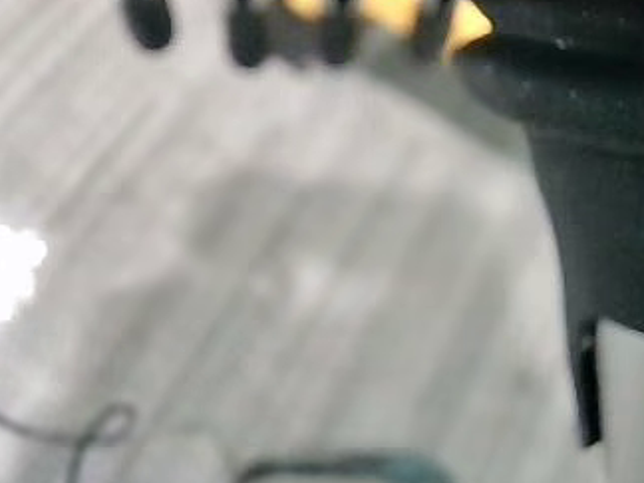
(1) Depth reading at the spot at pixel <571, 261> in centimeters? Answer in a sentence.
Solution: From where the picture was taken, the spot at pixel <571, 261> is about 7.3 centimetres away.
(2) From the camera, how far is the spot at pixel <108, 245> in centimeters? Answer in a sentence.
Solution: In this image, the depth of the spot at pixel <108, 245> is roughly 52.8 centimetres.
(3) Given 80 centimetres, is the spot at pixel <293, 374> nearer the camera than that? (Y/N)
Solution: Y
(4) How far away does the spot at pixel <319, 317> sit from the point where this was shot in centimeters? Answer in a sentence.
Solution: Looking through the camera, the spot at pixel <319, 317> is about 54.0 centimetres away.
(5) depth from camera for the spot at pixel <112, 211>
Give it in centimeters. Answer in a sentence.
Solution: The picture puts the spot at pixel <112, 211> at a depth of 53.6 centimetres.
(6) Estimate how far from the lens the spot at pixel <432, 414> is. Give it in centimeters. Answer in a sentence.
Solution: The distance from the camera to the spot at pixel <432, 414> is 53.2 centimetres.
(7) How far from the camera would you say the spot at pixel <112, 295> is in centimeters? Answer in a sentence.
Solution: The z-distance from the camera to the spot at pixel <112, 295> is 51.7 centimetres.
